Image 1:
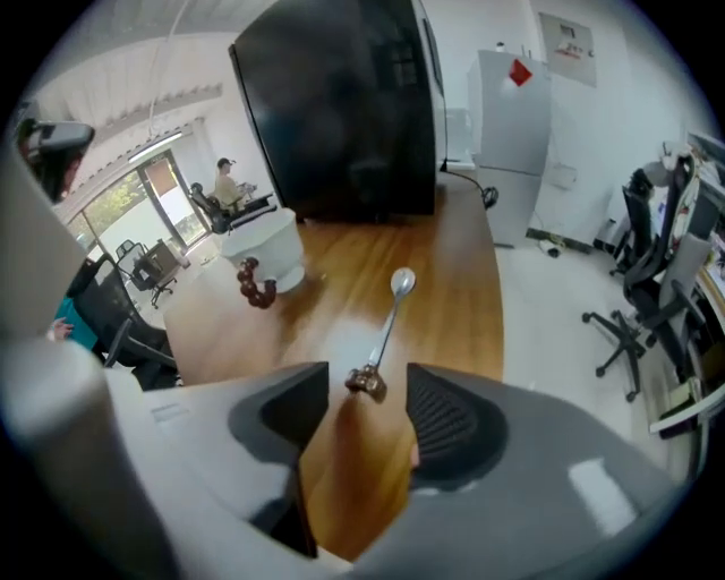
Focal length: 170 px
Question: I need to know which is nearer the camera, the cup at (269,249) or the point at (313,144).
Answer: cup at (269,249)

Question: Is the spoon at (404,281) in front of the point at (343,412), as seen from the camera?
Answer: no

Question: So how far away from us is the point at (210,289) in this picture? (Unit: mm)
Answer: 268

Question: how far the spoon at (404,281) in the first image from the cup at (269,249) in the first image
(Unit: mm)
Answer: 146

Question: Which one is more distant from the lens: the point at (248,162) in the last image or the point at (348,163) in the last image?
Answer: point at (248,162) in the last image

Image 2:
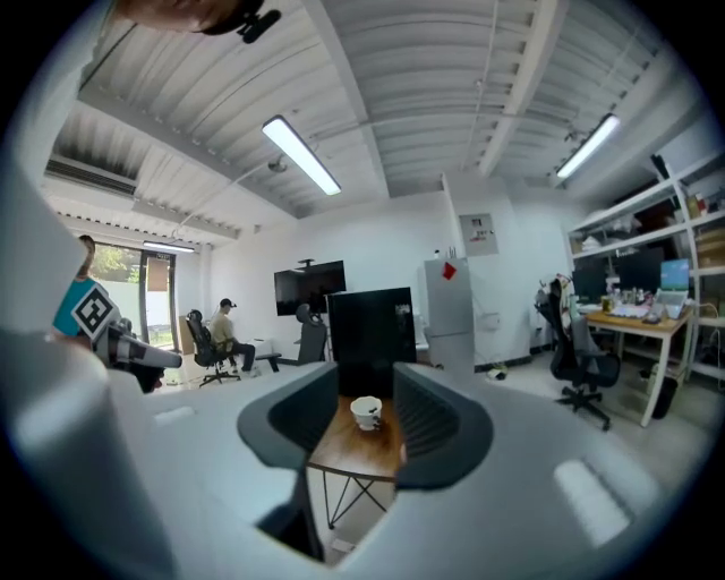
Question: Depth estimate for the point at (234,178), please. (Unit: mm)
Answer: 1598

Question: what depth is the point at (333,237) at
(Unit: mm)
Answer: 2671

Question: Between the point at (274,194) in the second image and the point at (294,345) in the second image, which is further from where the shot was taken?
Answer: point at (294,345) in the second image

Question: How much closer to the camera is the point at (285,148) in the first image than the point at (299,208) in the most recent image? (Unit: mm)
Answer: 2593

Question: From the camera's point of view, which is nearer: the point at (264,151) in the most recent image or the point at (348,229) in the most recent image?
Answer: point at (264,151) in the most recent image

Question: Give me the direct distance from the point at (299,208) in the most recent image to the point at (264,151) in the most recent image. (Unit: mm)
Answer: 1374

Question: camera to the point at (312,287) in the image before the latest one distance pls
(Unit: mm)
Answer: 217

